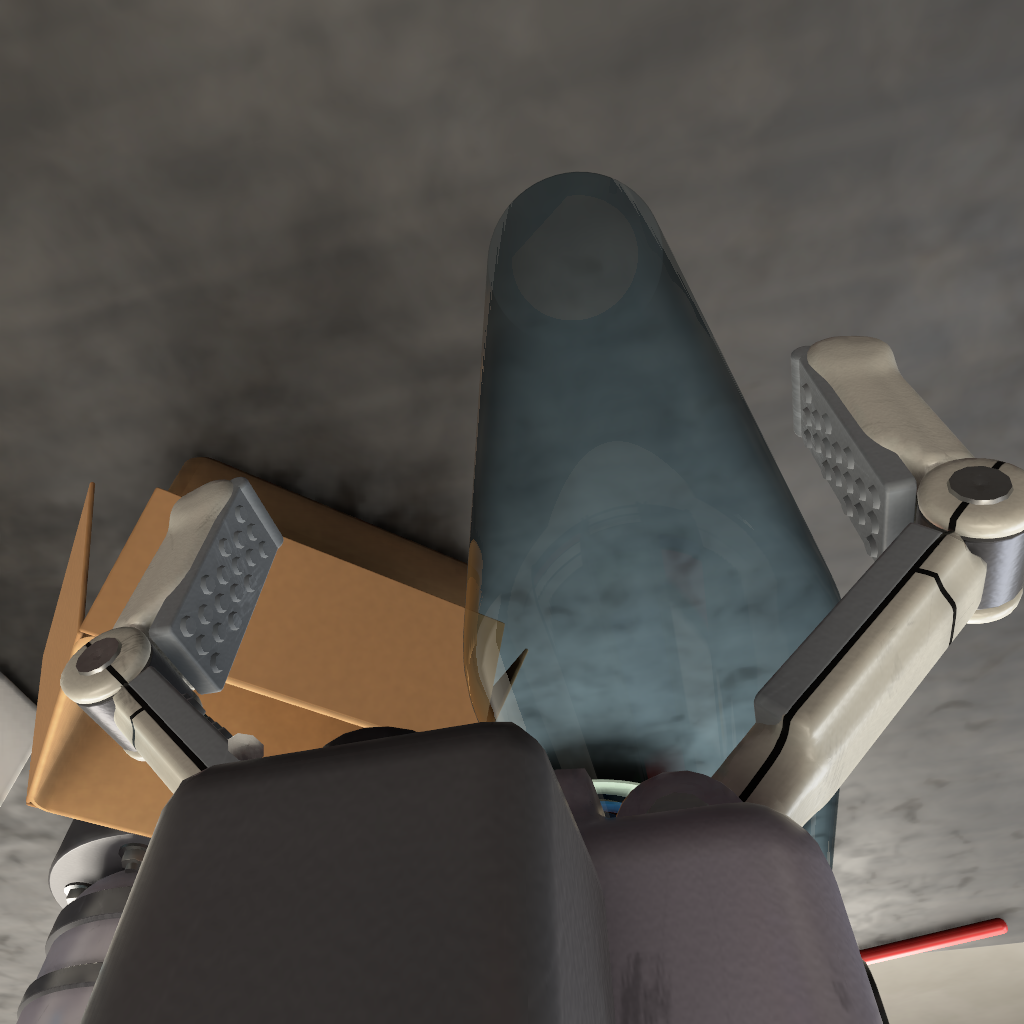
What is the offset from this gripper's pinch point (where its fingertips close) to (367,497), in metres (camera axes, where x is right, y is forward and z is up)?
(-0.073, 0.249, -0.004)

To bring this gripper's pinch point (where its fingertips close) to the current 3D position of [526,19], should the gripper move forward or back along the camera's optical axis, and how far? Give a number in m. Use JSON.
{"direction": "forward", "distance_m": 0.125}

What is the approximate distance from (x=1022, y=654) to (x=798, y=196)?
328 millimetres

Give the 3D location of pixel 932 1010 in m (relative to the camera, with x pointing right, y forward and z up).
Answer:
(1.705, 3.046, -2.021)

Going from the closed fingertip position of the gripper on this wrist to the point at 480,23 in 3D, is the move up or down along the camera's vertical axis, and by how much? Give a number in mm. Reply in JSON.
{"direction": "up", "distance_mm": 155}

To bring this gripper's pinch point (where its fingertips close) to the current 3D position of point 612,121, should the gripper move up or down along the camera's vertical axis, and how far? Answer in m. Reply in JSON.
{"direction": "up", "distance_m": 0.131}

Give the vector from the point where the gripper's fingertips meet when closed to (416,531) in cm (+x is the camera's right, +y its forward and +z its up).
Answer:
(-5.0, 26.3, -2.1)

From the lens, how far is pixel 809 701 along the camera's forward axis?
0.070 metres

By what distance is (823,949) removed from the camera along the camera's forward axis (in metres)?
0.048

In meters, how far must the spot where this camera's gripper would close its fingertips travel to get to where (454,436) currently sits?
0.230

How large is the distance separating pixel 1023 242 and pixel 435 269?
23.6 cm

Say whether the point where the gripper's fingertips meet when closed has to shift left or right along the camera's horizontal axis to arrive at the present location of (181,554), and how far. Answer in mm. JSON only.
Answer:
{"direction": "left", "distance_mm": 51}

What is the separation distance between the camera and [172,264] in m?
0.305

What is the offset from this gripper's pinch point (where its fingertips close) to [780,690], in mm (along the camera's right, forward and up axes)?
(25, -57, -28)

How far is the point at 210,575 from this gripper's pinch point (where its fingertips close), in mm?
53

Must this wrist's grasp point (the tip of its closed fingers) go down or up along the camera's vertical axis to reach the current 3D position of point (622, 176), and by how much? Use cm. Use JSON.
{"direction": "up", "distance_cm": 11.6}

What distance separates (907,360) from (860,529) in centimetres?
27.2

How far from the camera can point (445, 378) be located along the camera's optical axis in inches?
13.27

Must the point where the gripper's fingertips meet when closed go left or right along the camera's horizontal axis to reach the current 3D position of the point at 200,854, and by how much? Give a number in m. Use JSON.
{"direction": "left", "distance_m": 0.016}

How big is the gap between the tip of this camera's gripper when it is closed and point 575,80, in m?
0.197
